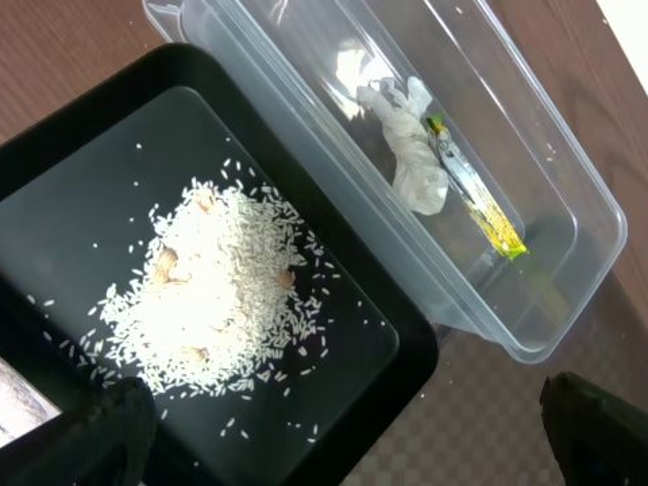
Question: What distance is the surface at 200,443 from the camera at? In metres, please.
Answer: In this image, the depth of the surface at 200,443 is roughly 0.286 metres.

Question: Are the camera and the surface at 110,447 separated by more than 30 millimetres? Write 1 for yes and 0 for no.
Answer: 1

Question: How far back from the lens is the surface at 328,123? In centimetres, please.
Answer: From the viewpoint of this photo, the surface at 328,123 is 22.0 centimetres away.

